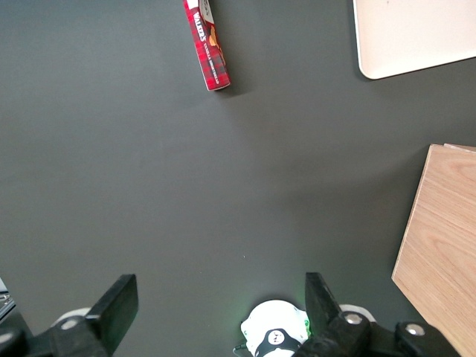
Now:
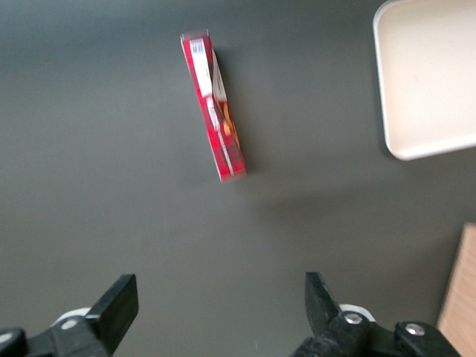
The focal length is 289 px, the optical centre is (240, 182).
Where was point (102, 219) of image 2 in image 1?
[104, 138]
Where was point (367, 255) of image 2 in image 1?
[341, 170]
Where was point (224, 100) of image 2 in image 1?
[211, 22]
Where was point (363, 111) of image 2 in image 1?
[338, 34]
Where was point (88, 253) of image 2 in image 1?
[92, 170]
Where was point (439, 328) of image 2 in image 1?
[403, 236]
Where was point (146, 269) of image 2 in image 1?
[145, 185]
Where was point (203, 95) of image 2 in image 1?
[190, 8]
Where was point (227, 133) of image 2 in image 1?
[213, 45]
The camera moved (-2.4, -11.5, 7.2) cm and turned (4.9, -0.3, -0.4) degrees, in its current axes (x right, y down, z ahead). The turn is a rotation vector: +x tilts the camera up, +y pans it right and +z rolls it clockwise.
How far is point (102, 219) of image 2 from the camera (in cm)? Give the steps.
In image 1: (104, 138)
Lens distortion: small
Corrected for the turn = (104, 138) rotated by (-4.9, 0.3, 0.4) degrees = (107, 162)
Shift in y = 162 - 219 = -57 px
Pixels from centre = 162 - 182 = -20 px
Depth = (focal length × move down - pixels from centre × move ahead) / shift = (289 × (-11.5) - (-20) × 7.2) / (-57) = (-3323.5 - (-144)) / (-57) = -3179.5 / (-57) = 55.8 cm
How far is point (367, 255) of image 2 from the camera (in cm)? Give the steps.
In image 1: (341, 170)
Lens distortion: small
Corrected for the turn = (341, 170) rotated by (-4.9, 0.3, 0.4) degrees = (343, 195)
Shift in y = 195 - 255 = -60 px
Pixels from centre = 195 - 182 = 13 px
Depth = (focal length × move down - pixels from centre × move ahead) / shift = (289 × (-11.5) - 13 × 7.2) / (-60) = (-3323.5 - 93.6) / (-60) = -3417.1 / (-60) = 57.0 cm
